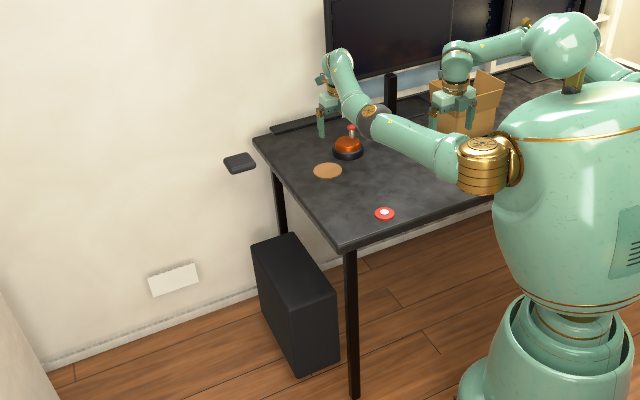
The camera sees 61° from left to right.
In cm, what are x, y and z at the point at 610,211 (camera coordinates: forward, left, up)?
(104.1, -55.3, -2.2)

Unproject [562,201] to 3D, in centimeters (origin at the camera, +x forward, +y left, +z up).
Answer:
(105.9, -46.9, -0.3)

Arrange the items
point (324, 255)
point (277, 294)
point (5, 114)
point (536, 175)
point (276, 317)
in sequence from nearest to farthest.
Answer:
point (536, 175) → point (5, 114) → point (277, 294) → point (276, 317) → point (324, 255)

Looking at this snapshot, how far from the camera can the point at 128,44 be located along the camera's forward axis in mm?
1600

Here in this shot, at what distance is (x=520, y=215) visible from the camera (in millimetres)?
1150

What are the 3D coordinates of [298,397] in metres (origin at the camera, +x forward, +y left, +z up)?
(1.908, 0.075, -0.689)

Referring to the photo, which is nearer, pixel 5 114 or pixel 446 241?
pixel 5 114

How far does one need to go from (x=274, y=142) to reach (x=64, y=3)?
2.452ft

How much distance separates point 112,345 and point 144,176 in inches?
29.16

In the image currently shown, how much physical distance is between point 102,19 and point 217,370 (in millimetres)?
1257

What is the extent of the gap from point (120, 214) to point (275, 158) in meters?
0.57

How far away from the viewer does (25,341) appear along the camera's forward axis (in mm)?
1725

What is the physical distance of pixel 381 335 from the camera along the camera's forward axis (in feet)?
6.92

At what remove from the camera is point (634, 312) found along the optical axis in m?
2.13

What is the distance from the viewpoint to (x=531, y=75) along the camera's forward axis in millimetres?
2180

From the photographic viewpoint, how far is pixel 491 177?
1.09 metres

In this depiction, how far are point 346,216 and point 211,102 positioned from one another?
2.084 feet

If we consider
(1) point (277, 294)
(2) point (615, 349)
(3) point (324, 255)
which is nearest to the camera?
(2) point (615, 349)

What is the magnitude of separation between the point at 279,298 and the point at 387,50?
898 mm

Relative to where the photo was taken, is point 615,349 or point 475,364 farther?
point 475,364

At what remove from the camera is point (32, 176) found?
167.7cm

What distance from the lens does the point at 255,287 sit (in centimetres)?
230.6

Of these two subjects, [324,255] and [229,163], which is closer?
[229,163]
